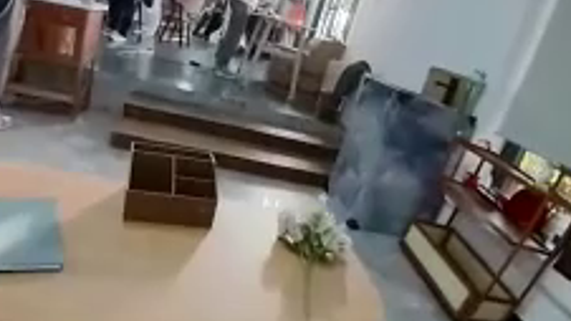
the wooden organiser box span across - 19.6 cm
which nearer the flower sprig vs the table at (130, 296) - the table
